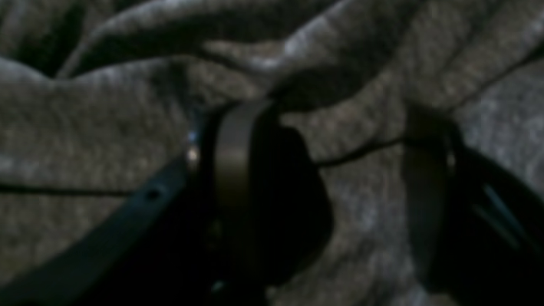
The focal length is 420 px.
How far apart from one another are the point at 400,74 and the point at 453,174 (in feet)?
0.175

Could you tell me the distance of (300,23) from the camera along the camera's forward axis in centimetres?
12.7

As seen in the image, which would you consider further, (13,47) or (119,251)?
(13,47)

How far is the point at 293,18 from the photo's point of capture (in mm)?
127

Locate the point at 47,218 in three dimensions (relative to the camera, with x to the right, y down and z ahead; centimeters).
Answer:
(-6.3, 1.9, 13.0)

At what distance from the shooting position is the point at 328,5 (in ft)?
0.415

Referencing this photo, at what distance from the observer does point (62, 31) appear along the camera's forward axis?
0.164 metres

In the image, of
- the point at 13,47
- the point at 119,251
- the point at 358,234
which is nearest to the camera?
the point at 119,251

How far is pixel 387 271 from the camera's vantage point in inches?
3.89

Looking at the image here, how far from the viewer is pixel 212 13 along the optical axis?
0.126m

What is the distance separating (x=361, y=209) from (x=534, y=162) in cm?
5.2

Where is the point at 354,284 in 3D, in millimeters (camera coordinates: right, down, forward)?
(20, 32, 99)

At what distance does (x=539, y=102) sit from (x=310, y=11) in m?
0.073

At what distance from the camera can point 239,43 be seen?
128 mm

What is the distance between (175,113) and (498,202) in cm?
8.9

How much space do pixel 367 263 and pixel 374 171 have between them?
0.082ft

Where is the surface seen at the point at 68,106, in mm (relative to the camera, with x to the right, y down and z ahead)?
(-57, -13, 130)

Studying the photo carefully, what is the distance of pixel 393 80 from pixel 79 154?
94 mm

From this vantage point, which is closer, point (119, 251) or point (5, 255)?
point (119, 251)

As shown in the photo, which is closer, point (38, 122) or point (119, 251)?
point (119, 251)

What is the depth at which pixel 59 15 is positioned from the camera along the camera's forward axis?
6.40 inches

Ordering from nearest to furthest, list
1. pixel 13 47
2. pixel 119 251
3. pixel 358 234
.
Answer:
pixel 119 251 < pixel 358 234 < pixel 13 47

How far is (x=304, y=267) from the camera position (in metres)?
0.105
